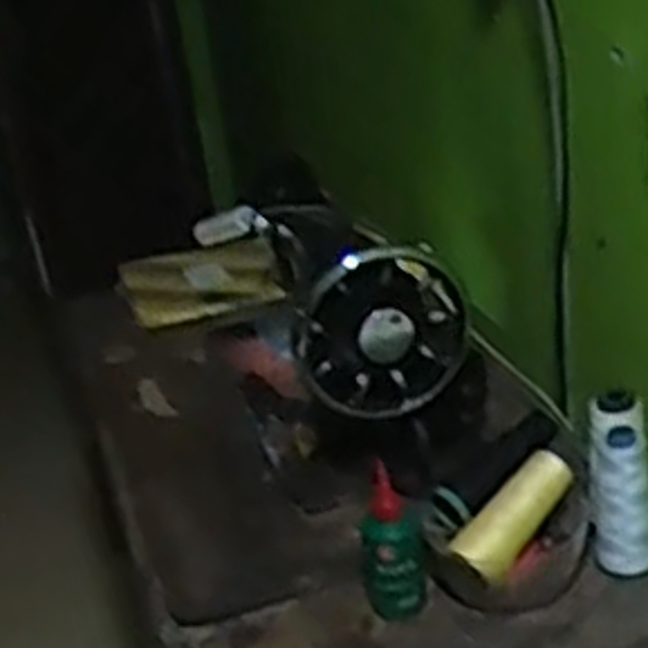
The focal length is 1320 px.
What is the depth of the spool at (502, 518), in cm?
98.7
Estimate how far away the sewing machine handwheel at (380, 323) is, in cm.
102.6
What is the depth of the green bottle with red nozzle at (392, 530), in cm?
96.7
